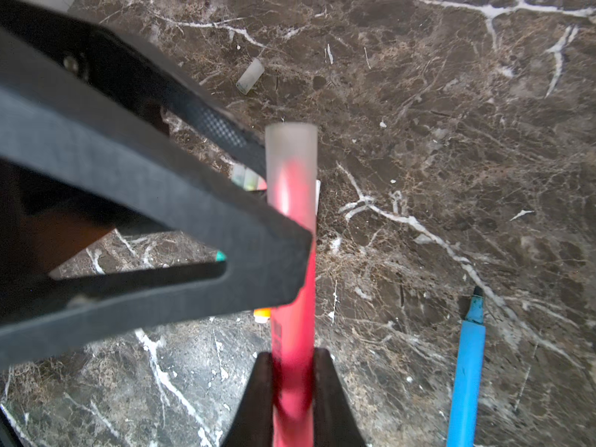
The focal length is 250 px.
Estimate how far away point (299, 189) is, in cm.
7.1
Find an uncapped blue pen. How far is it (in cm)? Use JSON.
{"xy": [466, 367], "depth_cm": 18.0}
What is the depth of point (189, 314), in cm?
5.3
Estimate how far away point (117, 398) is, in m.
0.252
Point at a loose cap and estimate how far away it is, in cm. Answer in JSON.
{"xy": [250, 76], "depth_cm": 28.9}
